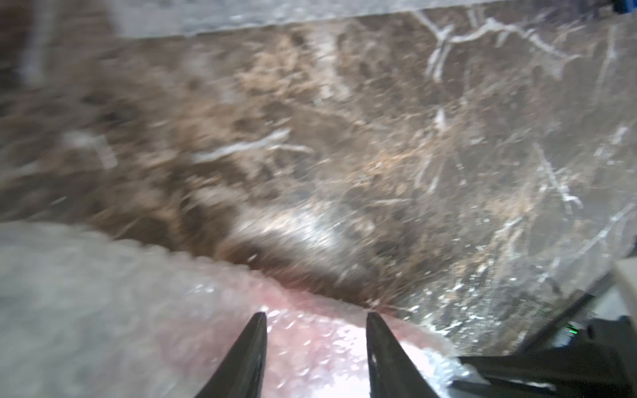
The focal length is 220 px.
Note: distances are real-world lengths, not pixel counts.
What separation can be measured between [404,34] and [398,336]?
0.589ft

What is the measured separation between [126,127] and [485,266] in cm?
30.8

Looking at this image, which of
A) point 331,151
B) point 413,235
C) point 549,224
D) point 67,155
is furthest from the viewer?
point 549,224

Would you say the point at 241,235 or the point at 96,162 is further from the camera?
the point at 241,235

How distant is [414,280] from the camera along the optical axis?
0.193 metres

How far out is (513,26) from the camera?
0.165m

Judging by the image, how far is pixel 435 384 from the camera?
145 mm

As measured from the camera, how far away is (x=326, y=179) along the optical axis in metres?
0.135

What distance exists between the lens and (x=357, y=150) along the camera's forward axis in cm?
13.9

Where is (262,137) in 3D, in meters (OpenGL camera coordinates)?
(-0.027, 0.029, -0.115)

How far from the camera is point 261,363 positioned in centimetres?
8.6

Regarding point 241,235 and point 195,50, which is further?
point 241,235

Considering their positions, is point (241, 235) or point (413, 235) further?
point (413, 235)

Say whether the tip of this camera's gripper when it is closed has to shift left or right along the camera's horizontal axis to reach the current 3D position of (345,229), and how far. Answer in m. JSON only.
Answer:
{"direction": "right", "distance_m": 0.020}

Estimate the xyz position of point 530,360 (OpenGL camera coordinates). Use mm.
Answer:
(128, -90, -133)

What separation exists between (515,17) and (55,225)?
296mm

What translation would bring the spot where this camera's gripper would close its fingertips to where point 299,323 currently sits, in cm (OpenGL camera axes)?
(-0.9, -1.5, -3.1)

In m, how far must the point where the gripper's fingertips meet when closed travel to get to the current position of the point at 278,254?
0.049

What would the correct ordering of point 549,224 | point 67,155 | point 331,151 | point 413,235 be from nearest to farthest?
1. point 67,155
2. point 331,151
3. point 413,235
4. point 549,224

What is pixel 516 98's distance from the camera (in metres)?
0.186

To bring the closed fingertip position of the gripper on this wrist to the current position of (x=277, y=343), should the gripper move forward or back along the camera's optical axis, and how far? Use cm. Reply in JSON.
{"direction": "forward", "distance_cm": 2.8}

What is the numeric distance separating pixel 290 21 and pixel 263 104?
0.038 m

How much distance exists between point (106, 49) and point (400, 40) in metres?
0.142

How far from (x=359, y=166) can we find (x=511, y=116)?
0.155m

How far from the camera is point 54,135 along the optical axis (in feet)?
0.279

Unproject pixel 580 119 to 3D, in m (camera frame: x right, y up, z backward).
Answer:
(0.281, 0.079, -0.236)

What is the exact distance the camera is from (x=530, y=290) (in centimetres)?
29.6
